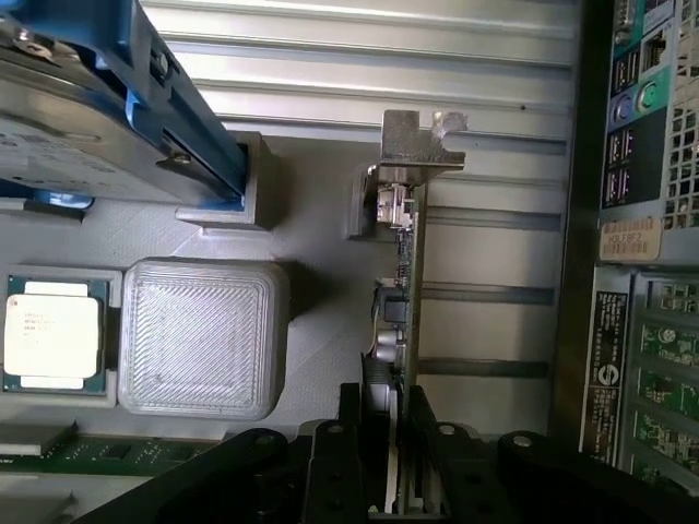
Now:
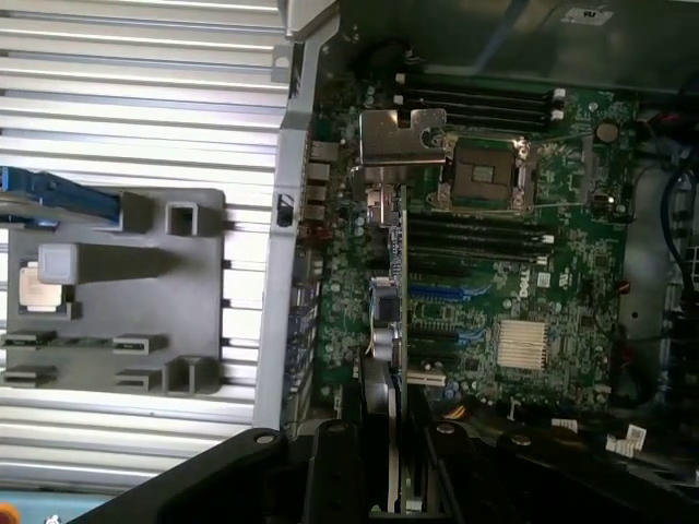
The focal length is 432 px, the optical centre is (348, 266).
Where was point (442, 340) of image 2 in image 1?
out of view
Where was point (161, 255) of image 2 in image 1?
[303, 276]
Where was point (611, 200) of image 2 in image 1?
out of view
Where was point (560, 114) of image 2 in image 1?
out of view
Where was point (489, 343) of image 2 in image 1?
out of view
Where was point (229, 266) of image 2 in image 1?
[436, 299]
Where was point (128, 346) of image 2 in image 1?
hidden
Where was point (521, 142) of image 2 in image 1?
out of view
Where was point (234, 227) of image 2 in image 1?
[447, 222]
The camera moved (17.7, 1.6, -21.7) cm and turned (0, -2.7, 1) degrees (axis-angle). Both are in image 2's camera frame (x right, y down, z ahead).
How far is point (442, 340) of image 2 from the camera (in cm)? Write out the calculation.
Same point in image 1: out of view, so can't triangulate
Estimated depth ≈ 40.5 cm
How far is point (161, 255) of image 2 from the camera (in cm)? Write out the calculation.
Same point in image 1: (303, 276)
Lens distortion: small
Without the rotation = (303, 276) rotated by (0, 2.7, -1) degrees = (324, 277)
Parallax in x = 324 - 161 = 163 px
Pixels from centre = 324 - 348 = -24 px
Depth = (focal length × move right - pixels from centre × move ahead) / parallax = (432 × 17.7 - (-24) × (-21.7)) / 163 = (7646.4 - 520.8) / 163 = 7125.6 / 163 = 43.7 cm
